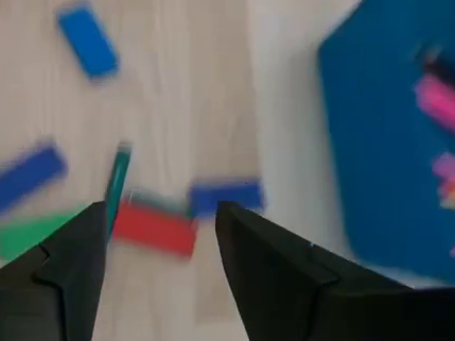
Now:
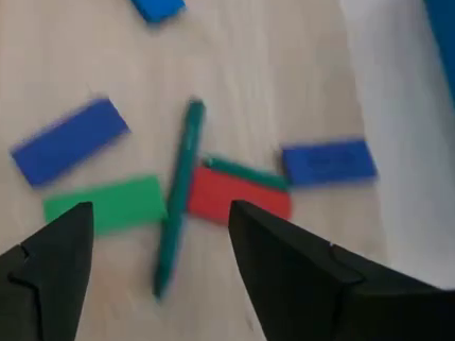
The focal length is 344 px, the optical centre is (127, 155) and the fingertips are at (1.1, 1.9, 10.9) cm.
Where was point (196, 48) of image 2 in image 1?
[129, 99]
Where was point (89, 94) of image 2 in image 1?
[37, 136]
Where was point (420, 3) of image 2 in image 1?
[315, 62]
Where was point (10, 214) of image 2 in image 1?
out of view
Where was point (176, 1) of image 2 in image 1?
[110, 59]
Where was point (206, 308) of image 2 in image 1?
[125, 312]
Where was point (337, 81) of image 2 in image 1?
[242, 128]
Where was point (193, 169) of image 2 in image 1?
[119, 201]
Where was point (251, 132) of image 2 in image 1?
[169, 170]
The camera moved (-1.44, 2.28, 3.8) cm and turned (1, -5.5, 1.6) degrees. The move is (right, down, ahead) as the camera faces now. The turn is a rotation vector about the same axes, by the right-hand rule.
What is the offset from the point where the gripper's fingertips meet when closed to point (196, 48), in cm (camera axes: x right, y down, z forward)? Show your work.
Match in image 1: (129, 99)
Lens distortion: small
With the camera's turn undone = (129, 99) rotated by (-1, 5.5, -1.6) degrees = (161, 104)
Shift in y = 104 - 48 = 56 px
Pixels from centre = 104 - 155 = -51 px
Depth = (focal length * move down - pixels from centre * move ahead) / shift = (344 * 2.28 - (-51) * 3.8) / 56 = (784.32 - (-193.8)) / 56 = 978.12 / 56 = 17.5 cm
Right of the camera = (x - centre x) * depth / focal length = (196 - 127) * 17.5 / 344 = 3.5 cm
Down from the camera = (y - centre y) * depth / focal length = (48 - 155) * 17.5 / 344 = -5.4 cm
Offset = (right, down, depth) - fingertips = (3.5, -5.4, 17.5) - (1.1, 1.9, 10.9) = (2.4, -7.3, 6.6) cm
If I closed now, would that point be between the fingertips? no
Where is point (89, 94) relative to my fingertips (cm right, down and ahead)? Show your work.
Match in image 1: (37, 136)
Lens distortion: small
With the camera's turn undone = (37, 136) rotated by (-1, 5.5, -1.6) degrees = (71, 144)
Shift in y = 144 - 94 = 50 px
Pixels from centre = 144 - 155 = -11 px
Depth = (focal length * move down - pixels from centre * move ahead) / shift = (344 * 2.28 - (-11) * 3.8) / 50 = (784.32 - (-41.8)) / 50 = 826.12 / 50 = 16.5 cm
Right of the camera = (x - centre x) * depth / focal length = (89 - 127) * 16.5 / 344 = -1.8 cm
Down from the camera = (y - centre y) * depth / focal length = (94 - 155) * 16.5 / 344 = -2.9 cm
Offset = (right, down, depth) - fingertips = (-1.8, -2.9, 16.5) - (1.1, 1.9, 10.9) = (-2.9, -4.8, 5.6) cm
If I closed now, would that point be between the fingertips? no
